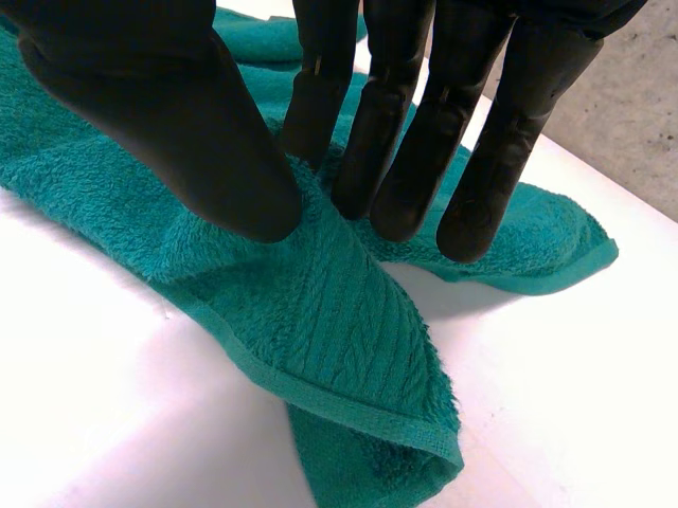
Between the surface at column 581, row 477 and the surface at column 660, row 37, the one lying at greater depth is the surface at column 660, row 37.
The estimated depth of the surface at column 628, row 65 from the camera is 21.0 inches.
Judging by eye, the surface at column 641, row 75 is 20.7 inches from the camera.
Along the camera's viewing axis, the surface at column 646, row 163 is 21.5 inches out.
The camera sees the surface at column 657, row 118 at a depth of 20.7 inches.
Looking through the camera, the surface at column 664, row 230 is about 18.9 inches away.
A straight line from the surface at column 628, row 65 to the surface at column 641, row 75 would be 0.8 inches long.
As the crow flies, the surface at column 660, row 37 to the surface at column 646, row 163 is 6.0 inches.
